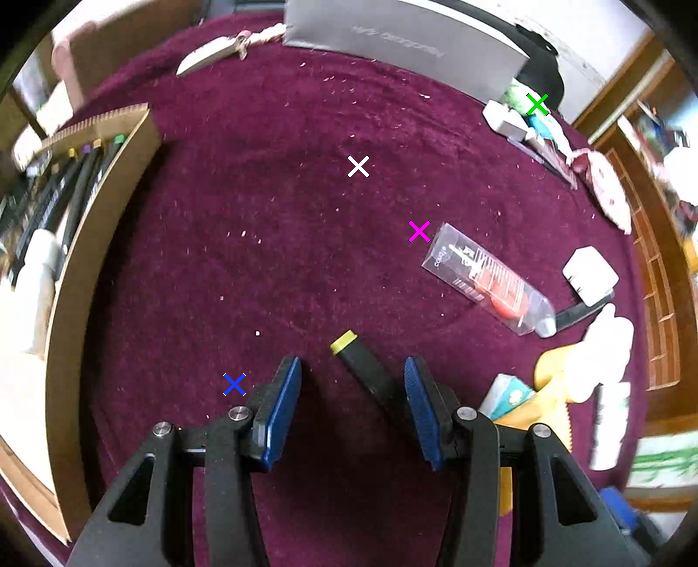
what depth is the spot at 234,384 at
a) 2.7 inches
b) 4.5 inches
b) 4.5 inches
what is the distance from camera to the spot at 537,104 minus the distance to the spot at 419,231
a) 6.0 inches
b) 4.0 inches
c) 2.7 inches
b) 4.0 inches
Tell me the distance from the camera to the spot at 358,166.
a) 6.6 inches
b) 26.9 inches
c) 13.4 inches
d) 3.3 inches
a) 6.6 inches
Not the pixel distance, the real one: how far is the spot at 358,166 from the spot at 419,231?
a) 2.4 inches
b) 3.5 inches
a) 2.4 inches
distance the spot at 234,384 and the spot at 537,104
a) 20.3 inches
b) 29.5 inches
a) 20.3 inches
